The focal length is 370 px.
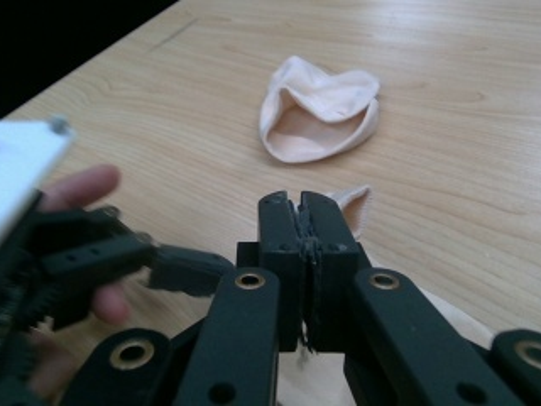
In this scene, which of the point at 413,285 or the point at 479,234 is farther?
the point at 479,234

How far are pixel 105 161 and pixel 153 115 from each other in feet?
0.204

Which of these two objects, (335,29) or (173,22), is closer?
(335,29)

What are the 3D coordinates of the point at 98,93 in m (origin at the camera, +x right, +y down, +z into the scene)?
(-0.181, -0.115, 0.383)

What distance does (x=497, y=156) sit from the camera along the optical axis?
0.226 metres

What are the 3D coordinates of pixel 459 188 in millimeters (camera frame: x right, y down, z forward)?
(110, -8, 217)

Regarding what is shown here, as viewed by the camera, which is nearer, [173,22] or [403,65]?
[403,65]

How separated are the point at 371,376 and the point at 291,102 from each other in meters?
0.220

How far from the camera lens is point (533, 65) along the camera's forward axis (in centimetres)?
27.4

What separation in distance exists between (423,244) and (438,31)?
0.755 ft

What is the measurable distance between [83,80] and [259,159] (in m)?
0.273

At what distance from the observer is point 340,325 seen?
0.261 ft

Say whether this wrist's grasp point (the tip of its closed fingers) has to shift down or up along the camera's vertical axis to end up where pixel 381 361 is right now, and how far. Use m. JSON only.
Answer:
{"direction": "down", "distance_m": 0.019}

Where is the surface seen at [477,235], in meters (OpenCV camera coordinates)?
(0.109, 0.017, 0.195)

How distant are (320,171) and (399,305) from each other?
18.7 centimetres

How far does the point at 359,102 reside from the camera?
0.249 m

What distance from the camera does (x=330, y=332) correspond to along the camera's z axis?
80 mm

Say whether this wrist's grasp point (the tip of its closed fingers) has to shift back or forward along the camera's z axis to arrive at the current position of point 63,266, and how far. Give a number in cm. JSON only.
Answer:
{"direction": "forward", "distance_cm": 2.9}

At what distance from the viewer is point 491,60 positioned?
28.8cm

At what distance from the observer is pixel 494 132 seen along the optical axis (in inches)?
9.41

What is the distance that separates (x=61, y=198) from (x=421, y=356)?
17.4 cm

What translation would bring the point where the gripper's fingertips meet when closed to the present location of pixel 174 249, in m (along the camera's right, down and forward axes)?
(-0.053, 0.016, 0.065)

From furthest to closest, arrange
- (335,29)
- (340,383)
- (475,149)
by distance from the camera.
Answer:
(335,29) > (475,149) > (340,383)

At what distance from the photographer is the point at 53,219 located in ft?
0.514

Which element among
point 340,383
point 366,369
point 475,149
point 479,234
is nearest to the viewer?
point 366,369

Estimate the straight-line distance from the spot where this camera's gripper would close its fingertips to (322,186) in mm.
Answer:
131

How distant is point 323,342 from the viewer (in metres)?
0.080
